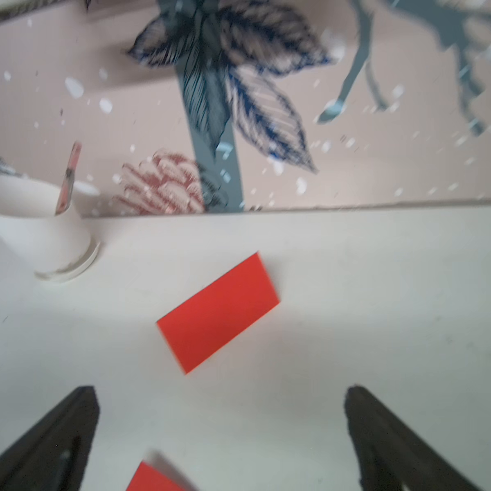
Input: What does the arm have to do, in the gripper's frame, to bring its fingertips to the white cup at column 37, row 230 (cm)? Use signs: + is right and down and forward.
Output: (-27.6, 8.2, 31.5)
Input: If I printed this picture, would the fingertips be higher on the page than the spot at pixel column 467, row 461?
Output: yes
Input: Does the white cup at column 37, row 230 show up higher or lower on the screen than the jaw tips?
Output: higher
